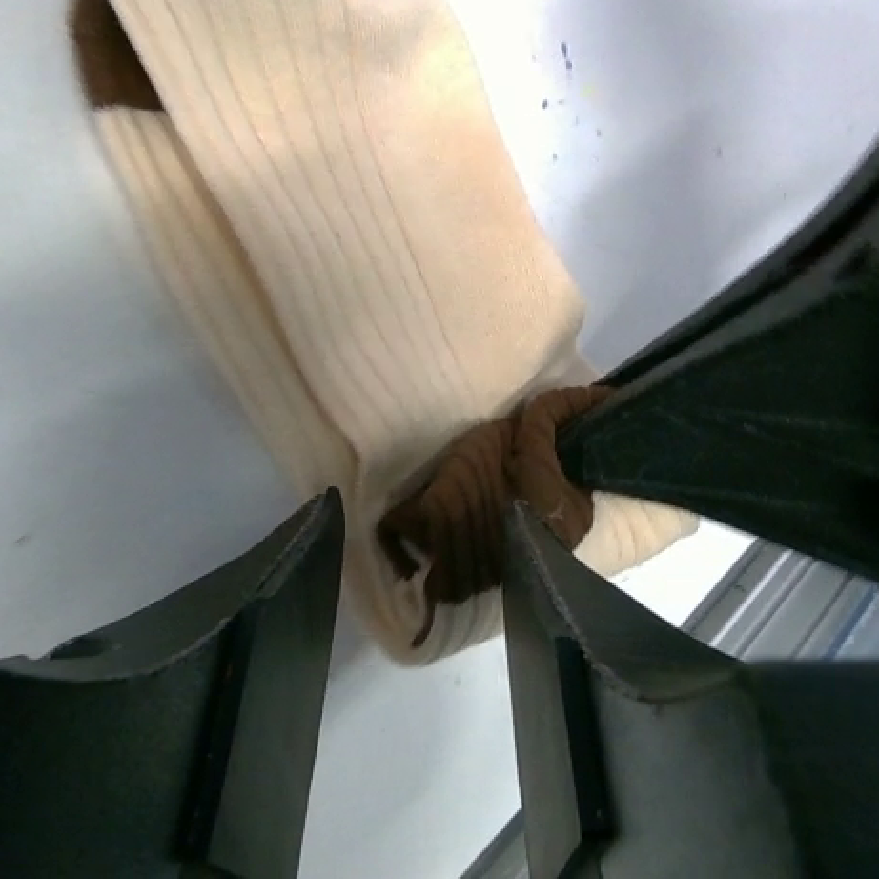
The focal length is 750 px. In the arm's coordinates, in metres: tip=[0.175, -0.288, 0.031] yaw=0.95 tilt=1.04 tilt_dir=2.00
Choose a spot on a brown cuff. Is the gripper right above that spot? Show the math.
Brown cuff: at (502, 460)
Going straight down, the gripper lands at: (397, 509)
Error right in the image ≈ 0.027 m
Error up in the image ≈ 0.009 m
Image right, in the arm's axes = (cos(yaw), sin(yaw)) = (cos(0.95), sin(0.95)) = (0.582, 0.813)
Image up, in the arm's axes = (-sin(yaw), cos(yaw)) = (-0.813, 0.582)
Move = error right × image right + error up × image up = 0.027 × (0.582, 0.813) + 0.009 × (-0.813, 0.582) = (0.008, 0.027) m
Goal = tip + move = (0.175, -0.288) + (0.008, 0.027) = (0.183, -0.261) m
Length of the move = √(0.008² + 0.027²) = 0.028 m
Lined up (within 0.02 m)? 0.028 ≥ 0.02, so no
